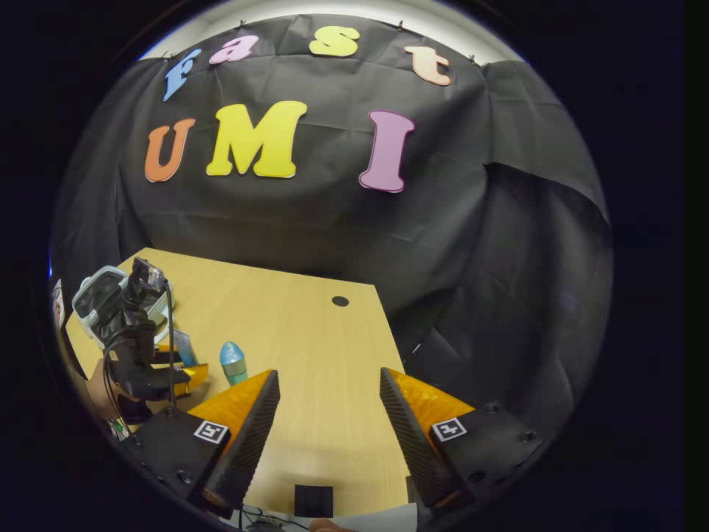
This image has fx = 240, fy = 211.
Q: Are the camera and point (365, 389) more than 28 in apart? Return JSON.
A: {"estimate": false}
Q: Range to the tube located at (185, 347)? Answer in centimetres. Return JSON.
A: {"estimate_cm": 28.4}
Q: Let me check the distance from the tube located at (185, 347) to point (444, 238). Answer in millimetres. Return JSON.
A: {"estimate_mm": 902}
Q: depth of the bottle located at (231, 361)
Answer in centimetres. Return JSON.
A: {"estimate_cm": 25.9}
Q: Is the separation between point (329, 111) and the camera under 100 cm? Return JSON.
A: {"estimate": true}
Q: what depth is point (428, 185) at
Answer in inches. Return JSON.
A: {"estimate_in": 30.4}
